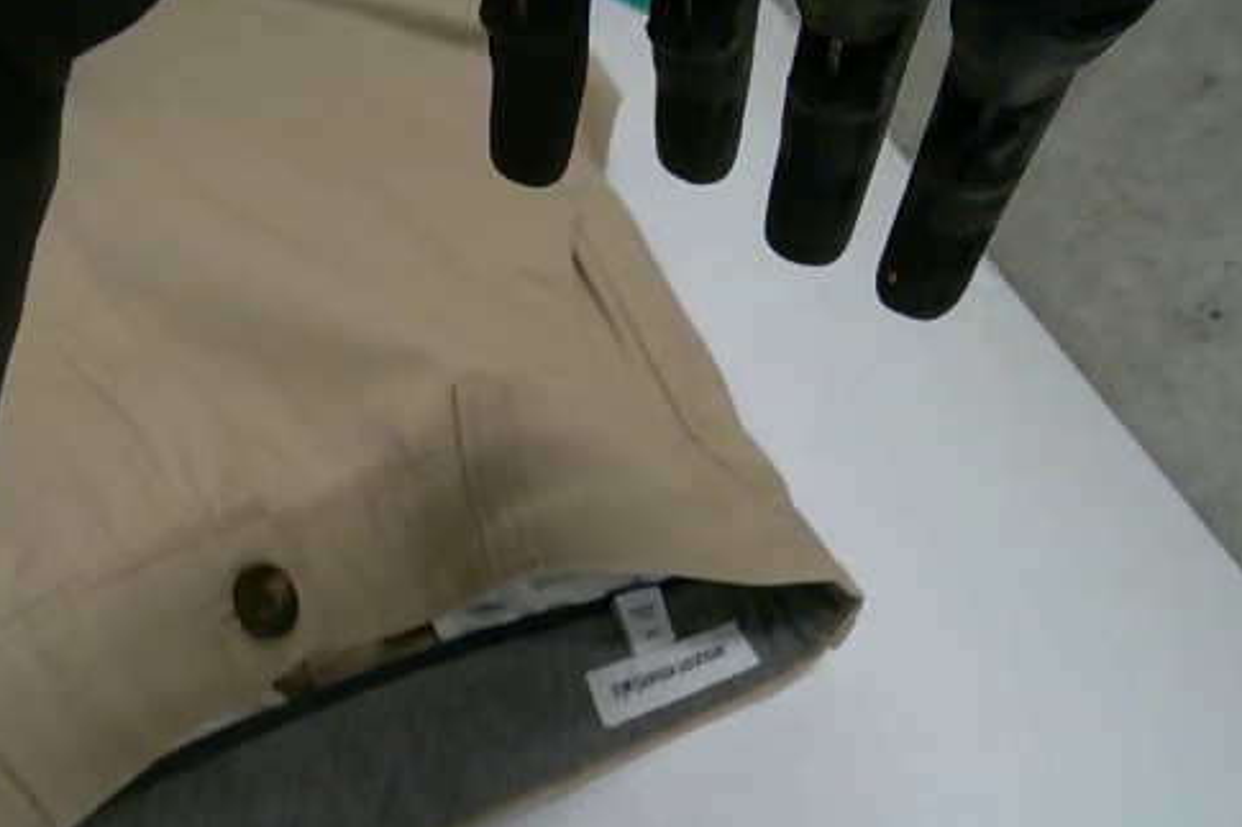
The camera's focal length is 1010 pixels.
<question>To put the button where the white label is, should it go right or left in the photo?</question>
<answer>Right.</answer>
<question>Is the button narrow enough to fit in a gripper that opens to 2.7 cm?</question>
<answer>Yes.</answer>
